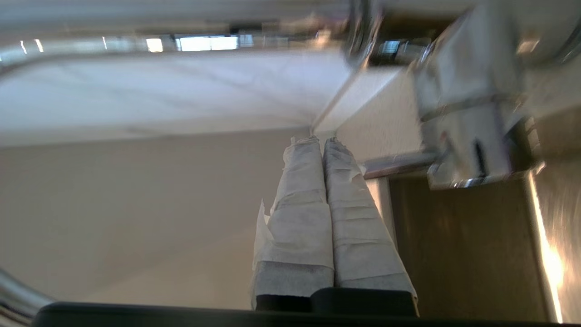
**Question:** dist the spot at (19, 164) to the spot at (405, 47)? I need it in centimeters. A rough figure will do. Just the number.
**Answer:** 65

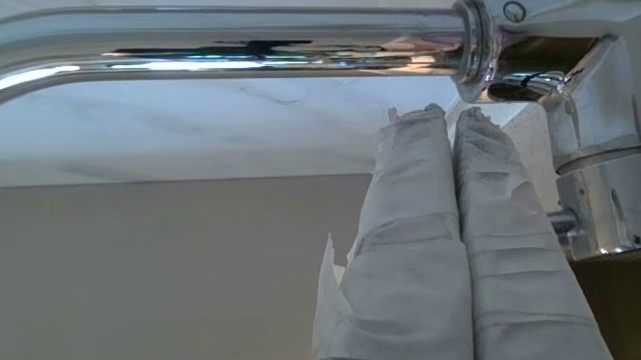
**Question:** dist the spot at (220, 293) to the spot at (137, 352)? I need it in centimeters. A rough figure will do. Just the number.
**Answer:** 9

